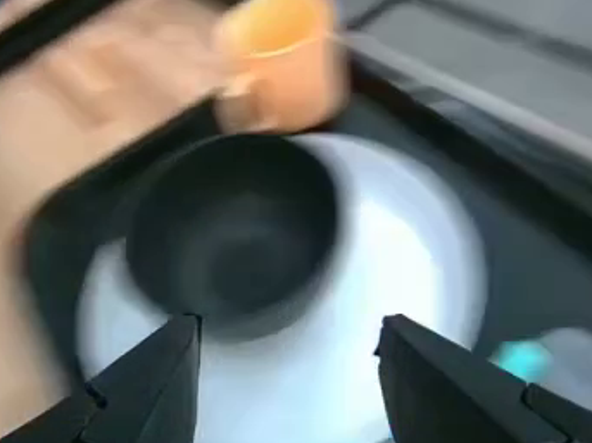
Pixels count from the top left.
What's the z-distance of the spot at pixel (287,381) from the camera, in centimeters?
35.3 centimeters.
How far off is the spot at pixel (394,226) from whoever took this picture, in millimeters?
411 millimeters.
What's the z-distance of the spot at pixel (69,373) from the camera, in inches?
14.7 inches.
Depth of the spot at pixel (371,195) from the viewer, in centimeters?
42.8 centimeters.
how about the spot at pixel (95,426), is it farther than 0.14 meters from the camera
No.
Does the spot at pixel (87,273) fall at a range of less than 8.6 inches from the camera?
No.
